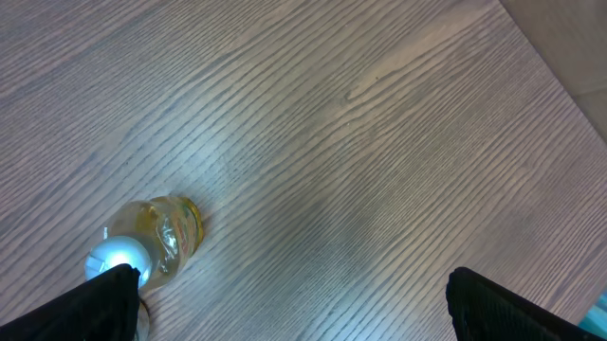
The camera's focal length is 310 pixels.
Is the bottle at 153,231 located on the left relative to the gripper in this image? yes
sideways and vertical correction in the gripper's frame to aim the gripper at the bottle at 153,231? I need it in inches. left 3.6 inches, down 1.7 inches
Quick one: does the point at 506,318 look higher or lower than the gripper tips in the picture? lower
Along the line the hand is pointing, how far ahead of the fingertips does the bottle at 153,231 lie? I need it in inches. about 3.3 inches
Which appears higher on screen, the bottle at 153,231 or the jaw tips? the bottle at 153,231
